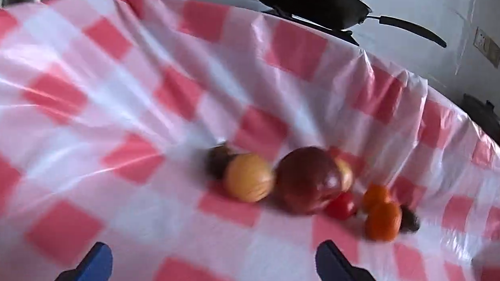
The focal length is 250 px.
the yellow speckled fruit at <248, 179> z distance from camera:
21.6 cm
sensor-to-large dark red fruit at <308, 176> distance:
20.8 cm
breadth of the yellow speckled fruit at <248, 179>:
4.6 cm
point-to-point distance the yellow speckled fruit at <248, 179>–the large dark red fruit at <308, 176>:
5.4 cm
